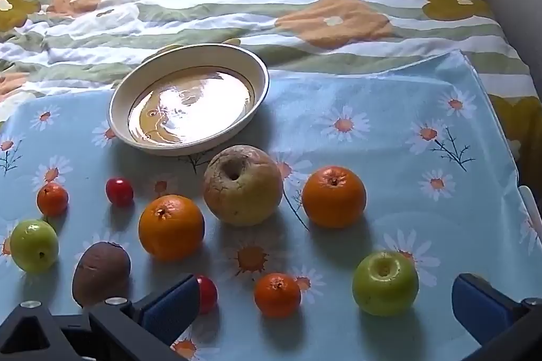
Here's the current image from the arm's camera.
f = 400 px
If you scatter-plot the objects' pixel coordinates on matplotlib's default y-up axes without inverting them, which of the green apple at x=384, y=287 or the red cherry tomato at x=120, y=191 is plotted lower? the red cherry tomato
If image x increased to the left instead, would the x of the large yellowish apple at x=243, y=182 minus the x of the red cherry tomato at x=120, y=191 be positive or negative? negative
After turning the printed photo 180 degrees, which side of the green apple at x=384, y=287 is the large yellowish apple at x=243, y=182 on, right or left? right
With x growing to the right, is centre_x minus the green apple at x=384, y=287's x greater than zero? no
